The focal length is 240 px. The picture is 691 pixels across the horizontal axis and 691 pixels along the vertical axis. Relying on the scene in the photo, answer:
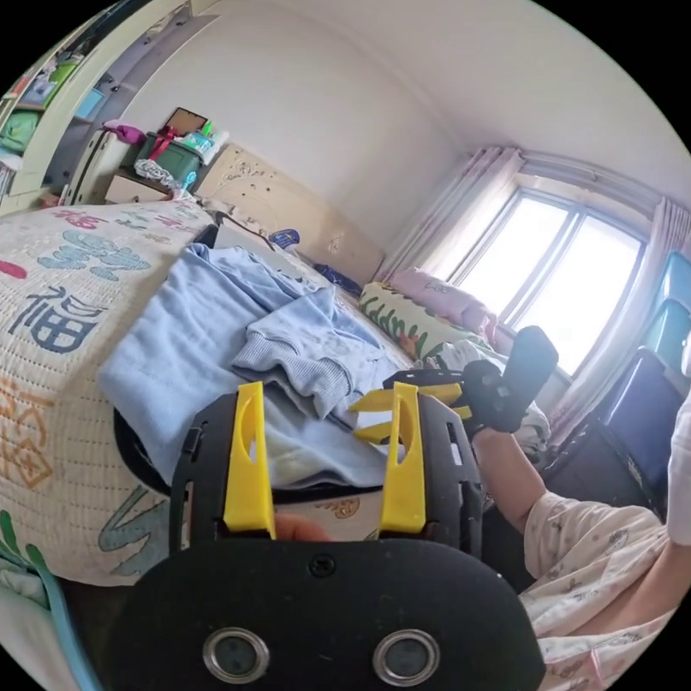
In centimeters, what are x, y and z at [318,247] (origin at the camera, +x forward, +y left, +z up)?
(230.7, 25.1, 98.3)

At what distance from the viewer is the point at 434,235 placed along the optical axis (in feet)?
6.769

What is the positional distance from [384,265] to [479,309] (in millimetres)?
1497

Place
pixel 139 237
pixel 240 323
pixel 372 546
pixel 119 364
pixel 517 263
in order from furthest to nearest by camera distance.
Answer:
pixel 517 263
pixel 139 237
pixel 240 323
pixel 119 364
pixel 372 546

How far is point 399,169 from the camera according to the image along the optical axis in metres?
2.185

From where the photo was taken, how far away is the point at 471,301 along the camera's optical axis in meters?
1.244

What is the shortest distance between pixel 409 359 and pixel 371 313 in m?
0.521

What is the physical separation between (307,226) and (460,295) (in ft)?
5.176

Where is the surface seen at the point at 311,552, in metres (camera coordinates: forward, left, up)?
(0.043, 0.008, -0.049)

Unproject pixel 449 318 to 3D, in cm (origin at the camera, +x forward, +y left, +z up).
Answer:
(128.6, -58.2, 15.7)

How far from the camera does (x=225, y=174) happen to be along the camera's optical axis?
1644mm

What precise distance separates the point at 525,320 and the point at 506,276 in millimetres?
458

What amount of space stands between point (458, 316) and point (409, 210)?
1813mm

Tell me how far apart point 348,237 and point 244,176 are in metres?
1.175

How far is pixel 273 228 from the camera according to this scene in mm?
2030

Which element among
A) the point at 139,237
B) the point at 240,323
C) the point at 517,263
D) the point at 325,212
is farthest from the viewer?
the point at 325,212

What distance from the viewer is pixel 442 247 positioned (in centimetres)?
197.3

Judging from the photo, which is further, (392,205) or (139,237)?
(392,205)

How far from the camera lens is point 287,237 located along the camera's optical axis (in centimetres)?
207.6

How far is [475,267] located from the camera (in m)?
2.116

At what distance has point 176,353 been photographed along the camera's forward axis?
164 mm

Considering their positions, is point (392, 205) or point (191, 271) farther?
point (392, 205)
